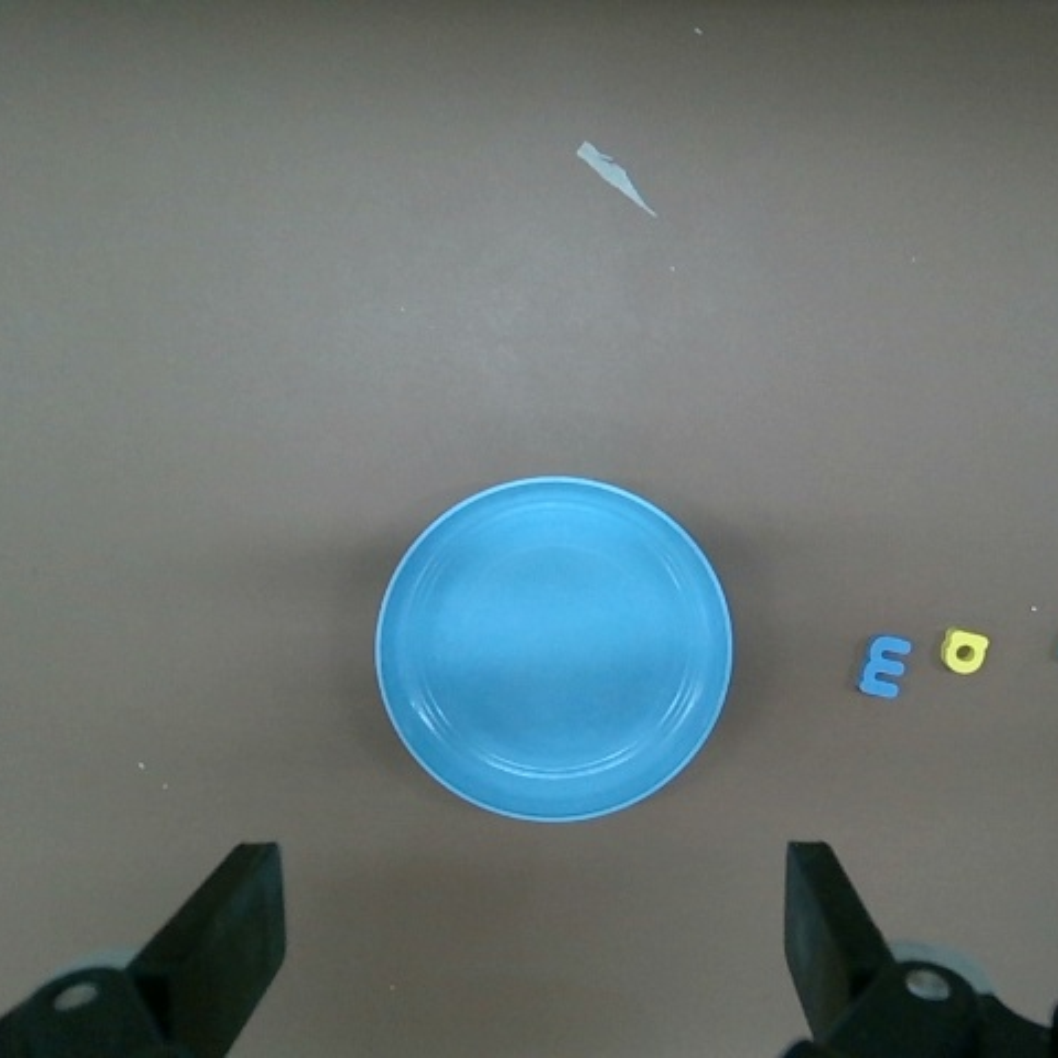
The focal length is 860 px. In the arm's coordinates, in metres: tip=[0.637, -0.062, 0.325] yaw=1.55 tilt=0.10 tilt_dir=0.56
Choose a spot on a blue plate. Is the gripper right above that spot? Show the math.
Blue plate: at (556, 622)
Going straight down, the gripper lands at: (542, 553)
Gap right in the picture ~ 0.007 m
Gap up in the picture ~ -0.041 m
Picture right, in the arm's axes = (cos(yaw), sin(yaw)) = (cos(1.55), sin(1.55)) = (0.021, 1.000)
Picture up, in the arm's axes = (-sin(yaw), cos(yaw)) = (-1.000, 0.021)
Move = gap right * picture right + gap up * picture up = 0.007 * (0.021, 1.000) + (-0.041) * (-1.000, 0.021) = (0.041, 0.006) m
Goal = tip + move = (0.637, -0.062) + (0.041, 0.006) = (0.678, -0.056) m
Length of the move = sqrt(0.041**2 + 0.006**2) = 0.041 m
Lined up (within 0.02 m)? 0.041 >= 0.02, so no
